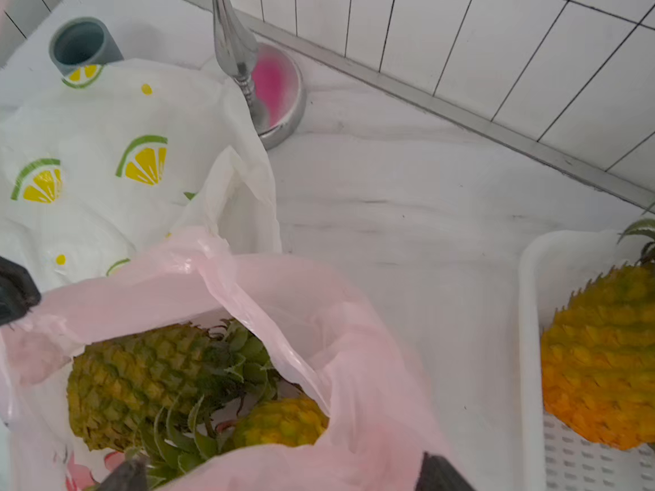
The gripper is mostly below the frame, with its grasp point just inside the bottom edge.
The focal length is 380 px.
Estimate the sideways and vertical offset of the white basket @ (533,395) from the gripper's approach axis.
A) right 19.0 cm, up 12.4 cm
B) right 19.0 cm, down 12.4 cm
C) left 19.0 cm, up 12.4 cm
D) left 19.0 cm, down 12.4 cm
B)
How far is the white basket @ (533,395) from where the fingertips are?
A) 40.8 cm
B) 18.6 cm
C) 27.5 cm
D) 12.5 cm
C)
